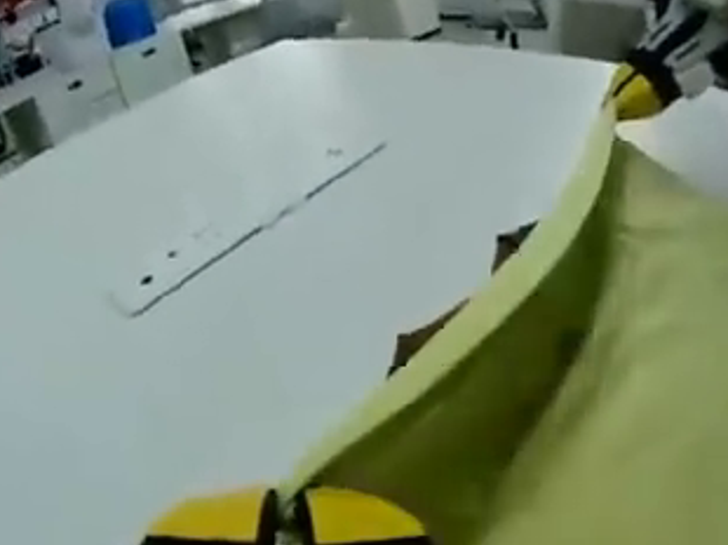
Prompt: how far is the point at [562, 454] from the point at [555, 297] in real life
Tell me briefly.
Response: The distance separating the point at [555, 297] and the point at [562, 454] is roughly 9.6 centimetres.

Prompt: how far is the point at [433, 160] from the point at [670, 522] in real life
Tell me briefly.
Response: The distance separating the point at [670, 522] and the point at [433, 160] is roughly 36.8 centimetres.

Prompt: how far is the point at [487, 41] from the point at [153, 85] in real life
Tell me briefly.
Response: The distance separating the point at [153, 85] and the point at [487, 41] is roughly 299.9 centimetres.

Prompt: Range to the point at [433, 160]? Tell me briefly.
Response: In this image, the depth of the point at [433, 160] is roughly 46.0 centimetres.

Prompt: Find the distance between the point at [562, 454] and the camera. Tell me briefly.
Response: The z-distance from the camera to the point at [562, 454] is 20.4 centimetres.

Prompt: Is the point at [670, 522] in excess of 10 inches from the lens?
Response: no

